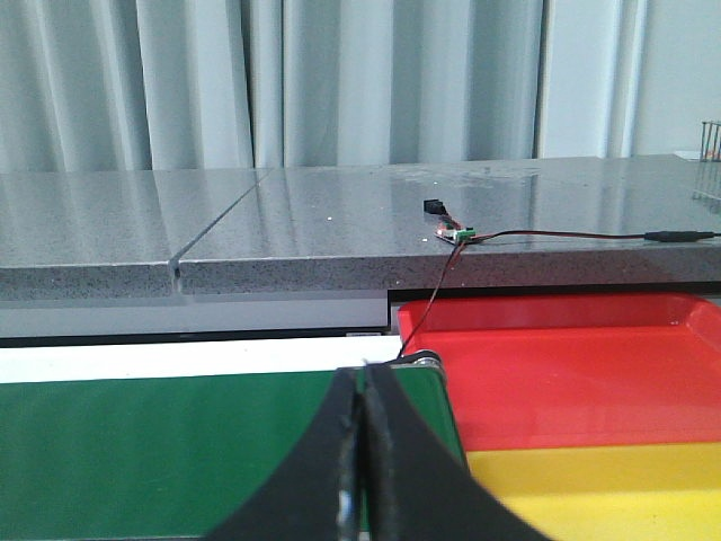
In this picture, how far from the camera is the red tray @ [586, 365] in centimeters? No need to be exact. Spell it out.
Fifty-three centimetres
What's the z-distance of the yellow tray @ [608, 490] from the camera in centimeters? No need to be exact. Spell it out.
Thirty-seven centimetres
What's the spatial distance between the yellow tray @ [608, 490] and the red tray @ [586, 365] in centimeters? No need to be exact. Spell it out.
Seventeen centimetres
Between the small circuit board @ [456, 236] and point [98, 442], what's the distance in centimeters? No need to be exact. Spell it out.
Thirty-nine centimetres
